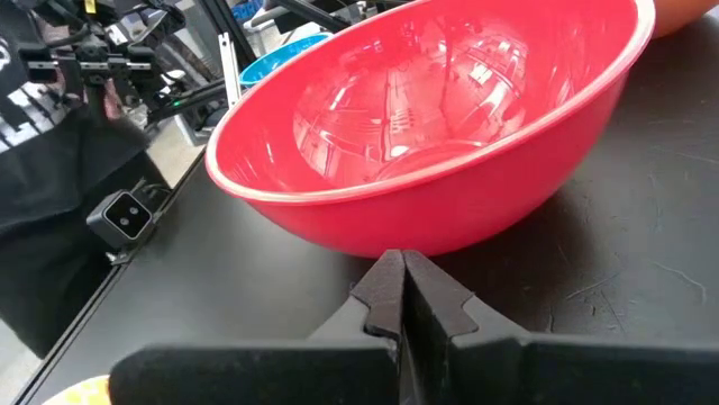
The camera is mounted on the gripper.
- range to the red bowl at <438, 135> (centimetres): 30.9
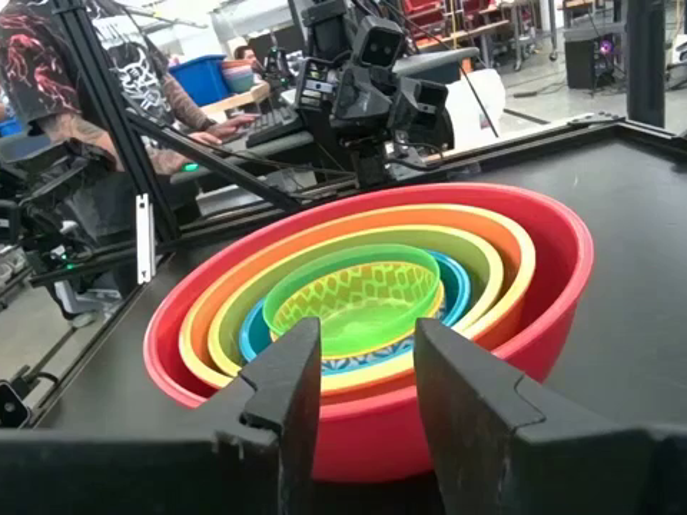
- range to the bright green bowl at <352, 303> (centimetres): 33.7
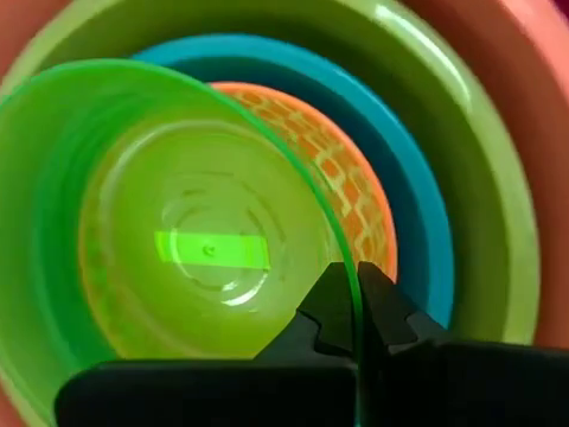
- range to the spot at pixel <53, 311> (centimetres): 14.1
